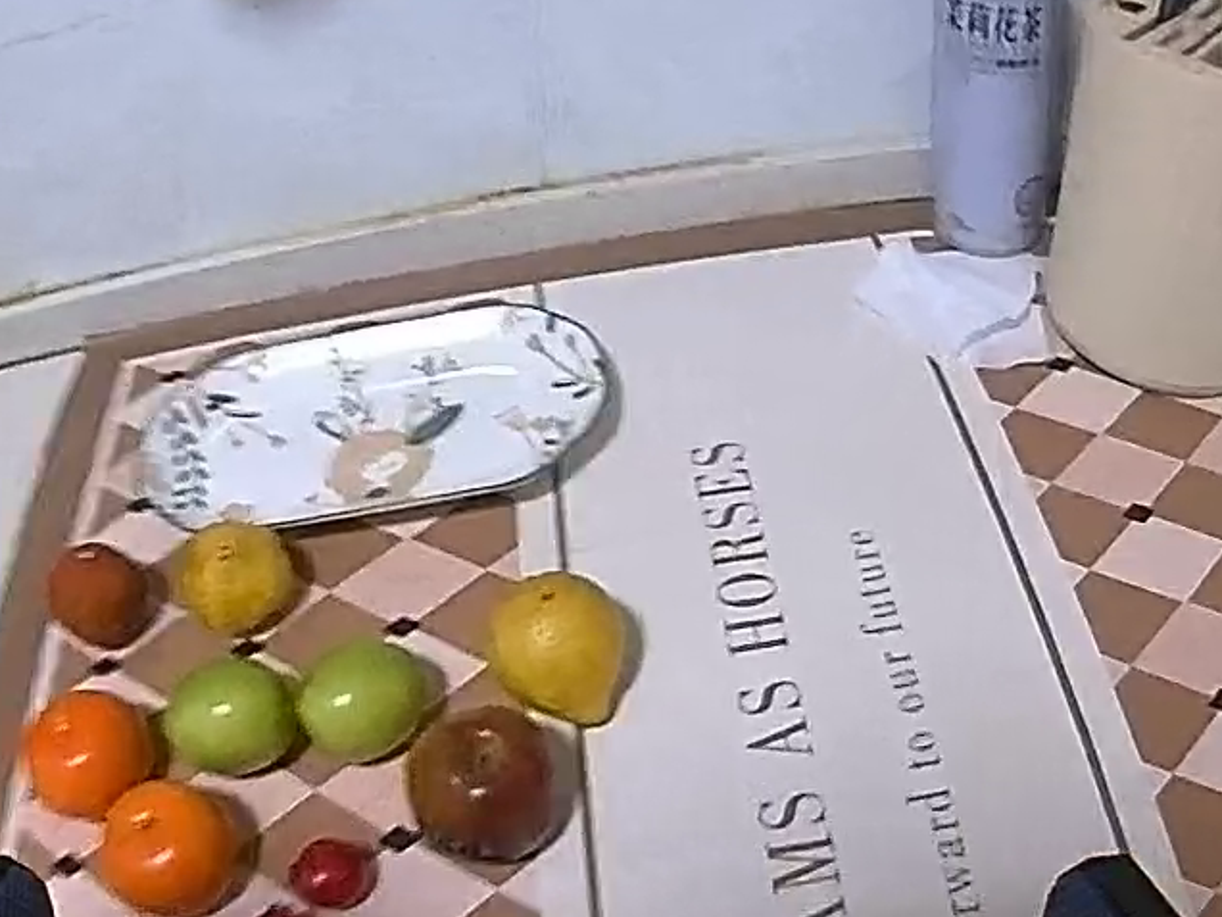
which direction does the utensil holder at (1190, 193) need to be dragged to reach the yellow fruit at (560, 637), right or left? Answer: Left
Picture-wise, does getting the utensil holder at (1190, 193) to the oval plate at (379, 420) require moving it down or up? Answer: Down
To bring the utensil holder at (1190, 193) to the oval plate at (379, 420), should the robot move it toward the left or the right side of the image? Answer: Left
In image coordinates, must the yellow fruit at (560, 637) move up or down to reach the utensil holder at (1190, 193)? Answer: Up
